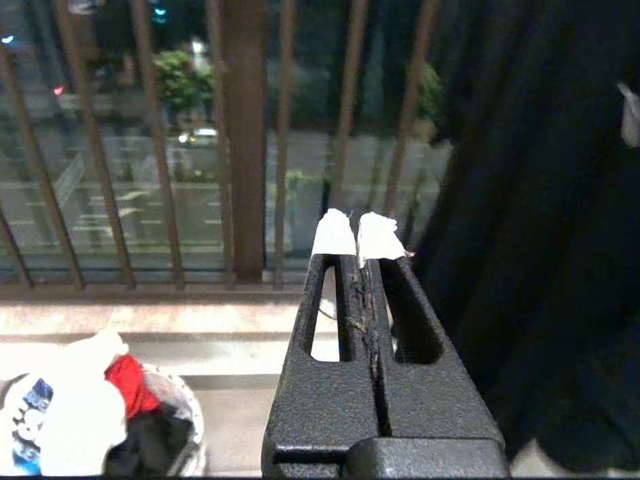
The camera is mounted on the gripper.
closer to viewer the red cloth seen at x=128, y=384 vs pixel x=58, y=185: red cloth seen at x=128, y=384
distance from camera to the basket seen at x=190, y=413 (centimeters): 80
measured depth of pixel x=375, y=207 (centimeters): 108
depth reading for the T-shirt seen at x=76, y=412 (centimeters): 73
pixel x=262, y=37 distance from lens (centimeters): 81
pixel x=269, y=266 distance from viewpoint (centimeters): 115
